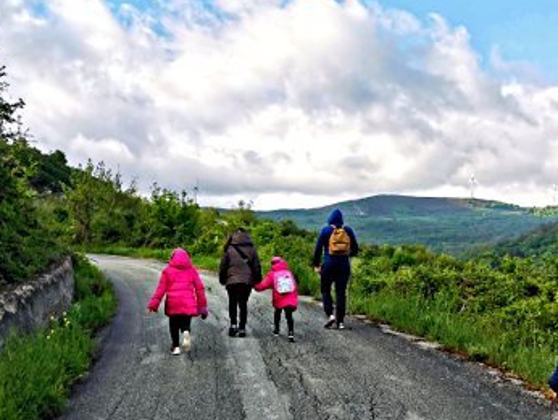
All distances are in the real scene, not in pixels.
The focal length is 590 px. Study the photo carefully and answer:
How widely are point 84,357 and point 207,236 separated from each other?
24772 millimetres

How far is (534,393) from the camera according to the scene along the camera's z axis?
6422 millimetres

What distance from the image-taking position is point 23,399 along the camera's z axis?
224 inches

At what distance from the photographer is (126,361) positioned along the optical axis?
8296 mm

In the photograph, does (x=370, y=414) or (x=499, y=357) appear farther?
(x=499, y=357)

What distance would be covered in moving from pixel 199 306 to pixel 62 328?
210cm

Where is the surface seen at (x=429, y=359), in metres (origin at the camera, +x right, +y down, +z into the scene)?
(2.12, 2.10, 8.02)

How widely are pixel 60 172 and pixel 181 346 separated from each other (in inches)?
2162

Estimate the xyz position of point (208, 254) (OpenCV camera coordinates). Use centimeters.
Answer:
(-345, 227, 2953)

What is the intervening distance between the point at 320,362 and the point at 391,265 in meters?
9.84

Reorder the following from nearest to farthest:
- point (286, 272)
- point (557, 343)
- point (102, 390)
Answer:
point (102, 390), point (557, 343), point (286, 272)

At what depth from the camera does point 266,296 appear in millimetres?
14835

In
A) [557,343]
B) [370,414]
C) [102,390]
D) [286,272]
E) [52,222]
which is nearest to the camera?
[370,414]

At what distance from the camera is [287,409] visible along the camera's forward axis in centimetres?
581

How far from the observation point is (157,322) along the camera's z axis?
11.4m

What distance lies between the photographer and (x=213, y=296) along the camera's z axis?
47.9 ft

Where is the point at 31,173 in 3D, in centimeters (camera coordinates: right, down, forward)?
(-480, -66, 1195)

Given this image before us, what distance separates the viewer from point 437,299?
11412mm

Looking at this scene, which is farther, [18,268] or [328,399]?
[18,268]

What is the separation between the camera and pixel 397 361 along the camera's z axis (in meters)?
7.86

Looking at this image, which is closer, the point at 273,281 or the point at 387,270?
the point at 273,281

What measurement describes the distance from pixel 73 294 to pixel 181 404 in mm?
7517

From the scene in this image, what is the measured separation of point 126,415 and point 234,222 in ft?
95.9
